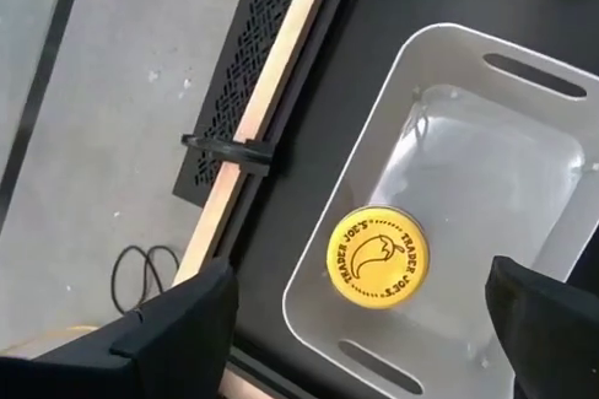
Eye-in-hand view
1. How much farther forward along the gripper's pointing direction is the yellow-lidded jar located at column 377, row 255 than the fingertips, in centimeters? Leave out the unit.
6.8
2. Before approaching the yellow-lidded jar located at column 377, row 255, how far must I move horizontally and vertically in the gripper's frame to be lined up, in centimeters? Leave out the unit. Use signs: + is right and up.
1.4, -2.5
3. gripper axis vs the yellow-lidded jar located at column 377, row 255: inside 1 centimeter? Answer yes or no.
no
